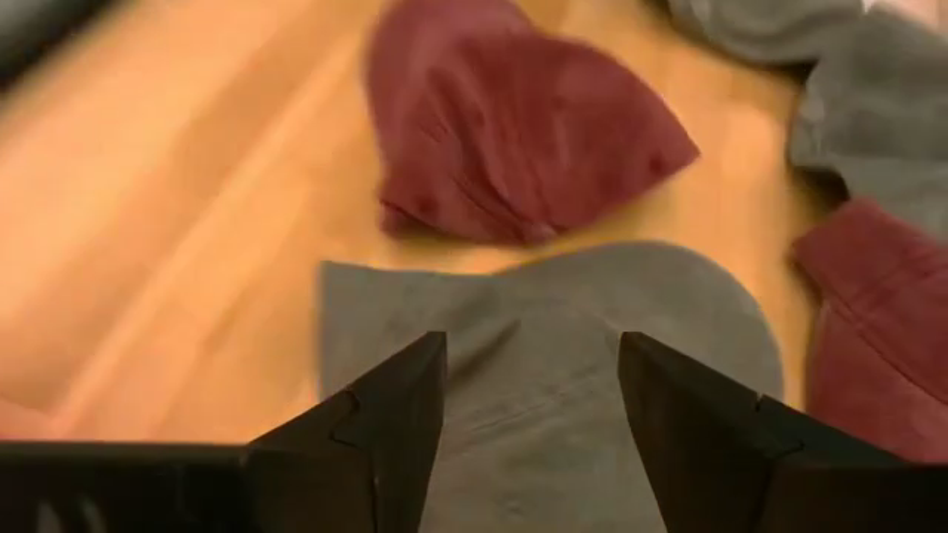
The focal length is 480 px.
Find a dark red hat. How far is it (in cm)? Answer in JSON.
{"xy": [528, 133], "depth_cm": 26.2}
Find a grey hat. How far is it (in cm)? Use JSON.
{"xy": [538, 465], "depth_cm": 21.9}
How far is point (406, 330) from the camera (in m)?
0.241
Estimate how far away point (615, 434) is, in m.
0.227
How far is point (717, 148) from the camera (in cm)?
34.4
